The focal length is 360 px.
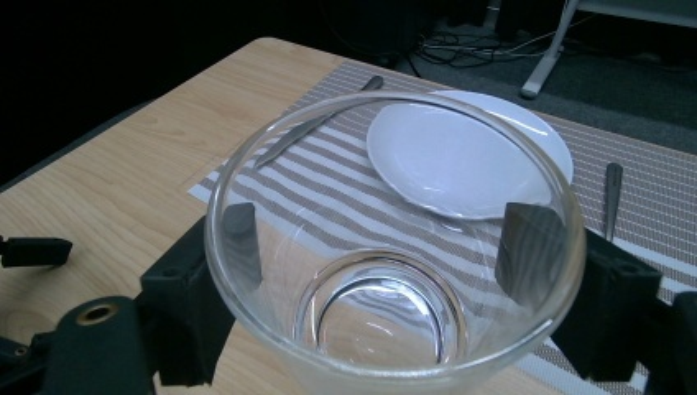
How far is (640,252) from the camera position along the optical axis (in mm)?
296

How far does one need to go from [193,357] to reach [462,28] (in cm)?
232.3

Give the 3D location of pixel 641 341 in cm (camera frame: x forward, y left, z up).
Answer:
(6.6, -5.5, -2.7)

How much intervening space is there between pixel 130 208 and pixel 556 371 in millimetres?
384

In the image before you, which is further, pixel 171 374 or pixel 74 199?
pixel 74 199

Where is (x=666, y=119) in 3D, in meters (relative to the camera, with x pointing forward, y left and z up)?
(1.483, -1.338, 0.332)

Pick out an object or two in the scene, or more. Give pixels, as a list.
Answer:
- white plate (467, 155)
- glass (393, 247)

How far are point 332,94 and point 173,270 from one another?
427 millimetres

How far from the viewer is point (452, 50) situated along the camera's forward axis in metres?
1.883

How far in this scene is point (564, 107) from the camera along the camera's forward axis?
1.550 meters

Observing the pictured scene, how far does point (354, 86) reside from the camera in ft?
1.567

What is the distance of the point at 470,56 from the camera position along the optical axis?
1.865 metres

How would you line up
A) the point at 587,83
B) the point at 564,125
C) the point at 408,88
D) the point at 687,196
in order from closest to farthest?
the point at 687,196 < the point at 564,125 < the point at 408,88 < the point at 587,83

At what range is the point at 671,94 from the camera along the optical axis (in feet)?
5.236

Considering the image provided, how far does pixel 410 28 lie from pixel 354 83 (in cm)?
139.2

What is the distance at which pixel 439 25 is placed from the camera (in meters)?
2.071

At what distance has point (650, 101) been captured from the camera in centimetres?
157.0

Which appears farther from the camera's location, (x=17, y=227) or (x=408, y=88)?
(x=408, y=88)
